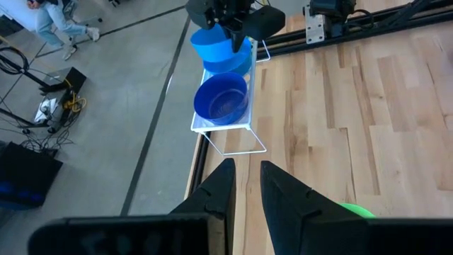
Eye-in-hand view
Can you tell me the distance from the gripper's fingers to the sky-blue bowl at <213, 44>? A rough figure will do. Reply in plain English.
15 in, roughly.
